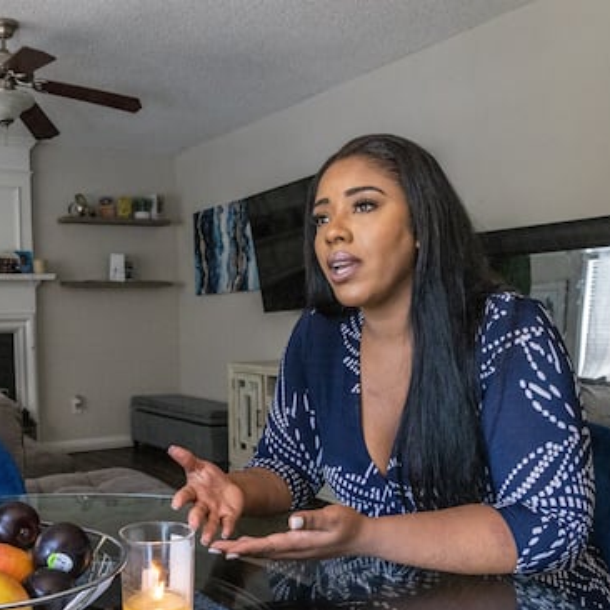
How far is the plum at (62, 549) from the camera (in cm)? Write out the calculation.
Opposite edges: (35, 542), (91, 554)
True span ~ 6.1 cm
Span in the image = sqrt((91 - 35)**2 + (554 - 542)**2) = 57 px
Focal length ~ 770 px
Depth = focal length * true span / span in the image = 770 * 6.1 / 57 = 82.4 cm
